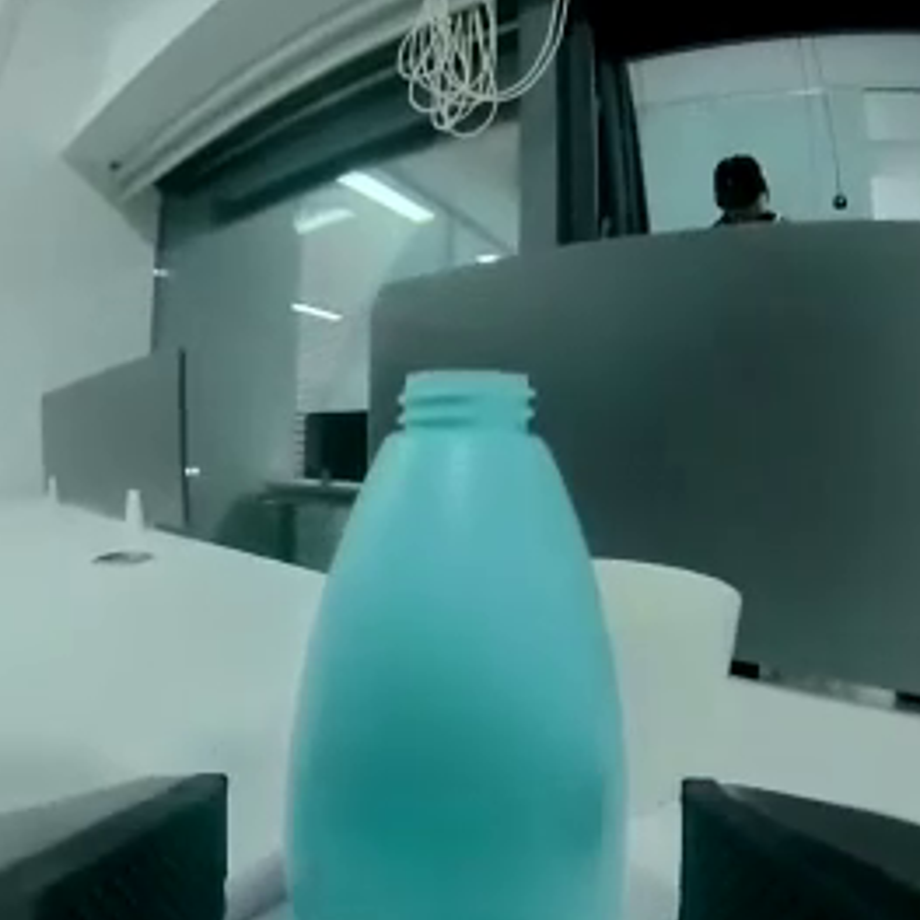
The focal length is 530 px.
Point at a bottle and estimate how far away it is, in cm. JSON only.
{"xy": [453, 841], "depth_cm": 7.7}
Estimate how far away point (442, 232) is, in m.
1.056
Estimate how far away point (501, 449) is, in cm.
9.1
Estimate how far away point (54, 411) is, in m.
0.995
